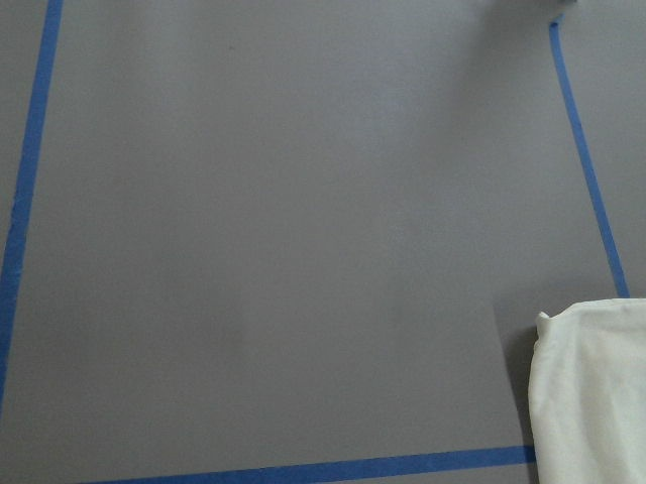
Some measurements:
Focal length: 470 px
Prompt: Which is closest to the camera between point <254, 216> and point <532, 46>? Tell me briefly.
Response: Point <254, 216>.

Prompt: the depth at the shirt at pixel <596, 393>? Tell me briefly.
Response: Somewhere near 28.2 cm.

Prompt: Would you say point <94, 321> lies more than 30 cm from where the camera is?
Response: Nope.

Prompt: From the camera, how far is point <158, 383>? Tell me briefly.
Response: It's about 25.6 cm away.

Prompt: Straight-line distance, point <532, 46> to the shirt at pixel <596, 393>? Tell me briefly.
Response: roughly 28.6 cm

